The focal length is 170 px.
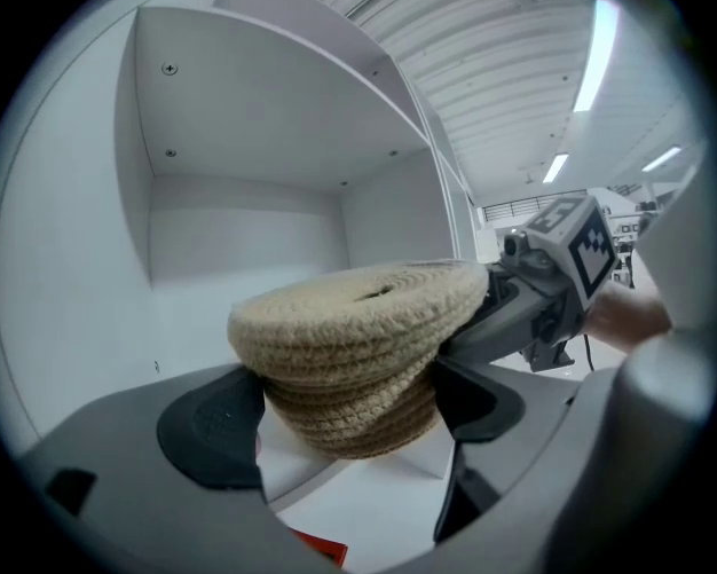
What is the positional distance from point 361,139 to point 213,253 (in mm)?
284

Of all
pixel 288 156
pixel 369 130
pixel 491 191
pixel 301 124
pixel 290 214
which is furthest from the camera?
pixel 491 191

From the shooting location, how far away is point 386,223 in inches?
12.84

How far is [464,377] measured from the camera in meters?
0.073

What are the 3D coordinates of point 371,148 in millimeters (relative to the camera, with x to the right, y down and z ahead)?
(22, -223, 231)

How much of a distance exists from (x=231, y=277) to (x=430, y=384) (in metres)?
0.293

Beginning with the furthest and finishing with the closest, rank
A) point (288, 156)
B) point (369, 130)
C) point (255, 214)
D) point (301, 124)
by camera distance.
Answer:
point (255, 214) > point (288, 156) > point (369, 130) > point (301, 124)

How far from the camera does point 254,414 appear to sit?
0.079 m

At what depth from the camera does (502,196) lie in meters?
3.248

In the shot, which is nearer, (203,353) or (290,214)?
(203,353)

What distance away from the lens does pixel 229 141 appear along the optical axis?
0.147 meters

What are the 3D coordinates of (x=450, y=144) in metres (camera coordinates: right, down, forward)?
(0.299, -0.453, 0.417)

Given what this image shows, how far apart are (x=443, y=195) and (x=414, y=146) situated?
0.098m

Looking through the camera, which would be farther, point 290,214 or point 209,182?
point 290,214

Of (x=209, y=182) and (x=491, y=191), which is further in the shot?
(x=491, y=191)

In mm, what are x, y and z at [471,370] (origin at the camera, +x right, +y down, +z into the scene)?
(59, 44, 76)

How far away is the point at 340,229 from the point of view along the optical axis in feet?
1.318

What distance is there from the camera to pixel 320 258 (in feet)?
1.184

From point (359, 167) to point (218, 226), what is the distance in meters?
0.267

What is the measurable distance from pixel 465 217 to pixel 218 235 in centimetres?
61.0

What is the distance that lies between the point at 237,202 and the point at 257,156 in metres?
0.085

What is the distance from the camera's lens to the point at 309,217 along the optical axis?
1.121 feet

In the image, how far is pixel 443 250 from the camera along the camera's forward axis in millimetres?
262
